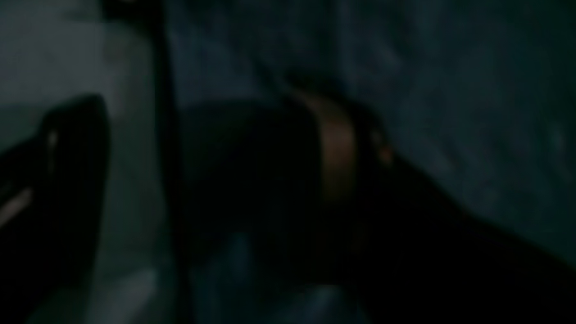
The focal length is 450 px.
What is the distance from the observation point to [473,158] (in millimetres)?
135

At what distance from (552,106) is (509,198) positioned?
29 millimetres

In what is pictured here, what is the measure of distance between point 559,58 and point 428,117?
43 millimetres

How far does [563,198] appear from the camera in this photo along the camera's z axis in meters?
0.144

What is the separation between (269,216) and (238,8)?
0.052 m

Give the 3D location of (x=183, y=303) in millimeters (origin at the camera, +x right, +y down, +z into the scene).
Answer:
(-28, 37, 114)

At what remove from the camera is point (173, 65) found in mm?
107

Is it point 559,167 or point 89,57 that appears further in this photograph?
point 559,167

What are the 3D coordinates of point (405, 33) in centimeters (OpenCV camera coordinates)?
(3.1, -3.5, 12.8)

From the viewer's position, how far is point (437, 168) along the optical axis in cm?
13.3

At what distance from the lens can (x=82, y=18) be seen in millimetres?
105

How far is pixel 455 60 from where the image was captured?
0.133 meters

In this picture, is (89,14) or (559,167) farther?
(559,167)

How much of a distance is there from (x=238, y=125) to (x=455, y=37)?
2.64 inches

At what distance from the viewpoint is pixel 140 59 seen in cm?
10.9

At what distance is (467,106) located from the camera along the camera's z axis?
0.134m

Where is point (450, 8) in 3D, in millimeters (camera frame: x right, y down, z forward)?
(43, -42, 132)

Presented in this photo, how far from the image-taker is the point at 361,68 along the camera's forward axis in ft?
0.399

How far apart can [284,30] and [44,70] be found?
0.202 feet
